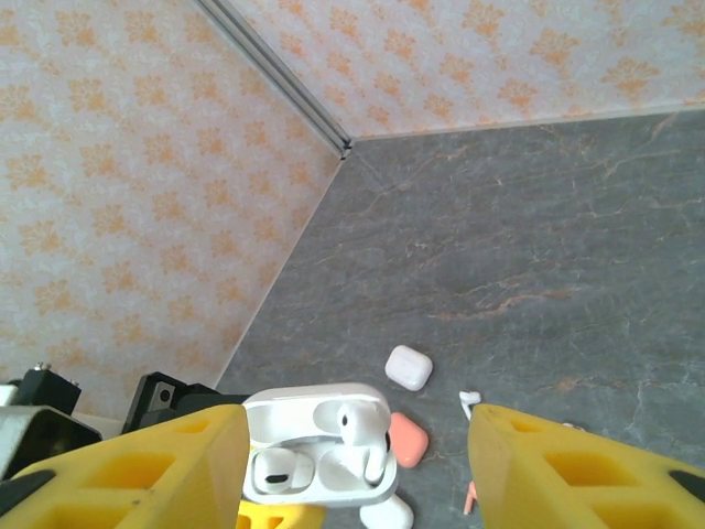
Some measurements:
[request] Estimate the camera's range to pixel [509, 243].
[a] 13.6 in
[b] 8.7 in
[c] 21.2 in
[reply] c
[request] Work out how far the white case at [408, 367] is from the camera's viewpoint.
[a] 41.9 in
[b] 20.2 in
[reply] b
[request] Give the depth of pixel [49, 23] relative to the camera.
[a] 23.9 in
[b] 50.7 in
[reply] a
[request] Tell me which of pixel [28, 302] and pixel [451, 400] is more distant from the lens.
[a] pixel [28, 302]
[b] pixel [451, 400]
[reply] a
[request] Say how far pixel [49, 23] is from the white case at [408, 367].
[a] 27.0 in
[b] 7.5 in
[c] 14.2 in
[d] 51.3 in
[reply] a
[request] In the actual world, pixel [632, 338] is how far from pixel [451, 400]?
[a] 7.6 in
[b] 20.6 in
[c] 12.5 in
[d] 34.0 in
[reply] a
